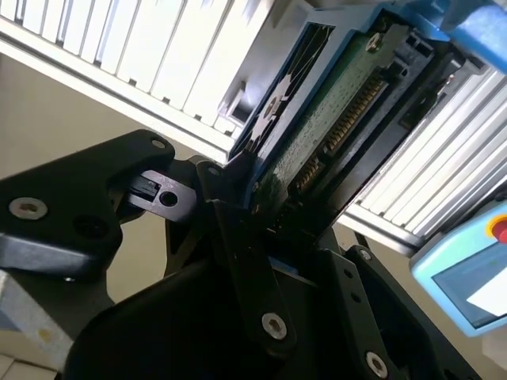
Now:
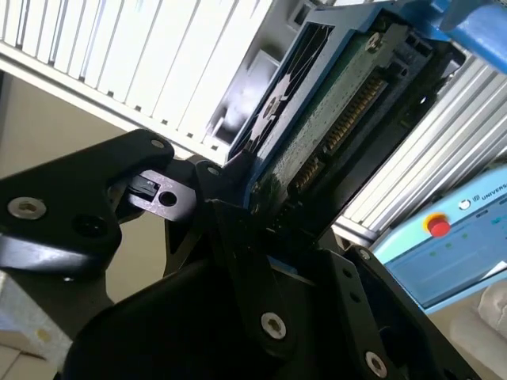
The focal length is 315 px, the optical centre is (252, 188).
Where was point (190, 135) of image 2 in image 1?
[198, 118]
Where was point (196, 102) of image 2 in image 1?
[206, 74]
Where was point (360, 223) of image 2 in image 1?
[402, 227]
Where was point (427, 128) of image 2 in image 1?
[497, 107]
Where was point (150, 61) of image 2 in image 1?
[148, 19]
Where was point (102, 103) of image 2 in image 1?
[87, 76]
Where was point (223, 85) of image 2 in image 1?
[241, 52]
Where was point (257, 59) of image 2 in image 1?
[288, 12]
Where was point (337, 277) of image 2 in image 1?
on the gripper
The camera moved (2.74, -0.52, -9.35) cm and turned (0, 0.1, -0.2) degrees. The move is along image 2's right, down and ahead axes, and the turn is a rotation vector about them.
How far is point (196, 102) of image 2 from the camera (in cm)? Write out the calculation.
Same point in image 1: (206, 74)
Lens distortion: small
Corrected for the turn = (206, 74) rotated by (0, -0.1, 0.2) degrees = (206, 74)
Parallax in y = 74 - 102 = -28 px
Pixels from centre = 74 - 188 = -114 px
Depth = (focal length * move down - pixels from centre * move ahead) / parallax = (315 * (-0.52) - (-114) * (-9.35)) / (-28) = (-163.8 - 1065.9) / (-28) = -1229.7 / (-28) = 43.9 cm
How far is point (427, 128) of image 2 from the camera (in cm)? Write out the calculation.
Same point in image 1: (497, 107)
Lens distortion: small
Corrected for the turn = (497, 107) rotated by (0, -0.1, 0.2) degrees = (496, 108)
Parallax in x = 496 - 427 = 69 px
Pixels from centre = 496 - 252 = 244 px
Depth = (focal length * move right - pixels from centre * move ahead) / parallax = (315 * 2.74 - 244 * (-9.35)) / 69 = (863.1 - (-2281.4)) / 69 = 3144.5 / 69 = 45.6 cm
